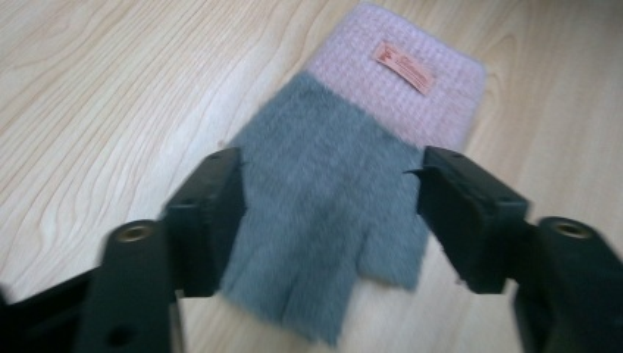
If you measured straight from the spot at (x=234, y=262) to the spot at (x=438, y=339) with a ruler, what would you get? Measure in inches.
4.1in

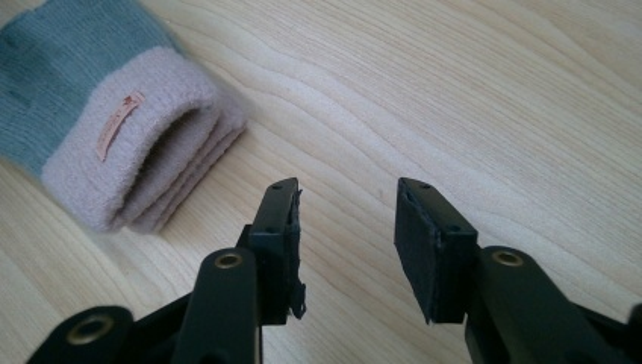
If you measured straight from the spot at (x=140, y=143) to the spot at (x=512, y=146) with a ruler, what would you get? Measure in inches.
6.6in

